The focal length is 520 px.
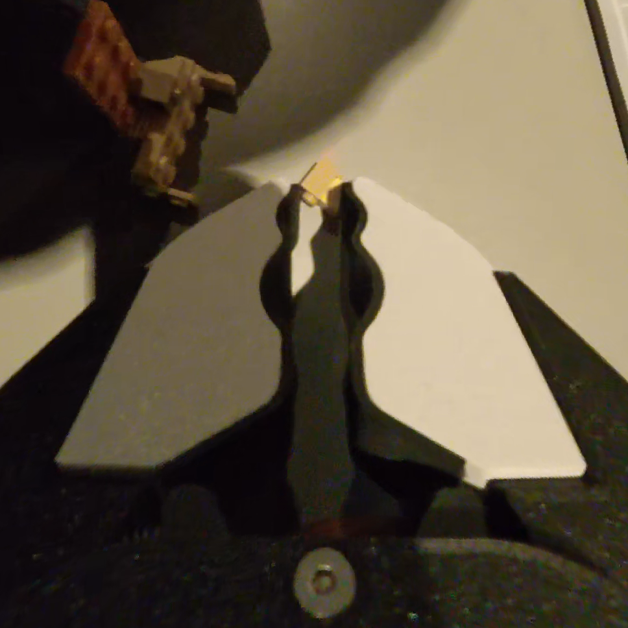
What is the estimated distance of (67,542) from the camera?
6.2 centimetres

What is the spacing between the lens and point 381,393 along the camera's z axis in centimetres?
7.6

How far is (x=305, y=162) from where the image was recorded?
0.472ft

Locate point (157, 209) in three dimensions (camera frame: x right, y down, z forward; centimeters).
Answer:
(-4.3, -3.1, 14.2)

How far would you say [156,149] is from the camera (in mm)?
124

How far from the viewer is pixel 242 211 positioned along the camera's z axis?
0.11 metres

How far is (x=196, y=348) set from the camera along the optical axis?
0.08 metres

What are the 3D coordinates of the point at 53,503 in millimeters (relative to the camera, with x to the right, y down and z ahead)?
(-29, 20, 65)

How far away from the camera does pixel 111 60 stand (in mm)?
103

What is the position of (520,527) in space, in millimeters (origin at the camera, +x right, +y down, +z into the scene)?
(23, 23, 63)

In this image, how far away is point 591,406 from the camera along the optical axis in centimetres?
7.4

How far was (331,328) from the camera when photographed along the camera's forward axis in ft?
0.48
